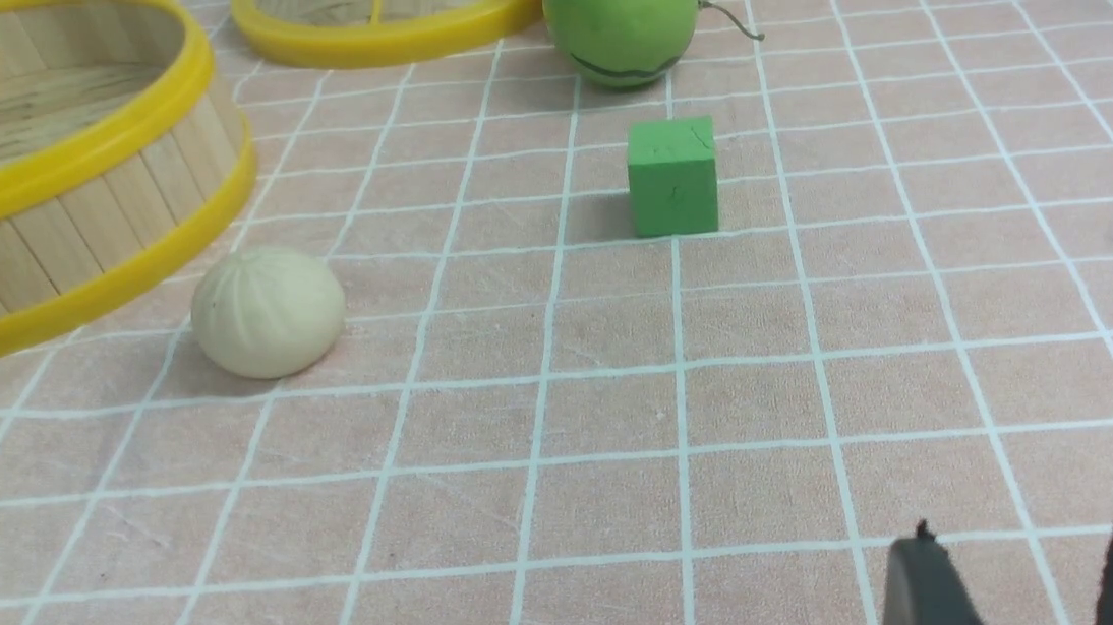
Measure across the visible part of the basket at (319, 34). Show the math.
Physical span ≈ 15.7 cm
Opposite edges: (243, 34), (508, 34)
Span in pixels = 508 - 243 = 265 px
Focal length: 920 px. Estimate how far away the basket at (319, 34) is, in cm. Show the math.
Depth = focal length × physical span / span in pixels = 920 × 15.7 / 265 = 54.5 cm
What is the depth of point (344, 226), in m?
0.408
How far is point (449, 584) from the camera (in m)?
0.267
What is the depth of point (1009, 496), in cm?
27.0
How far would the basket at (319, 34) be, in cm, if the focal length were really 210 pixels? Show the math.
Depth = focal length × physical span / span in pixels = 210 × 15.7 / 265 = 12.4 cm
